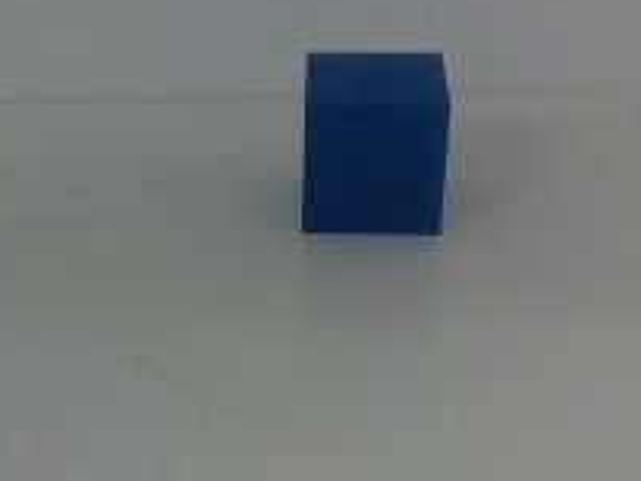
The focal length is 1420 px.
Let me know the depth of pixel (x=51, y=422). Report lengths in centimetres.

~40.8 cm.

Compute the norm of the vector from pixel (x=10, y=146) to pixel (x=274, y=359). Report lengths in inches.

~8.1 in.

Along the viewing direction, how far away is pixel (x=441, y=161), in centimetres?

~51.0 cm.

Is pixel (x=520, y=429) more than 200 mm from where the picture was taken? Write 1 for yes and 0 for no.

1

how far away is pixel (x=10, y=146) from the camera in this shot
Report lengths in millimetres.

~597 mm.

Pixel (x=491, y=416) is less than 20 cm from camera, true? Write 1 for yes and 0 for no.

0

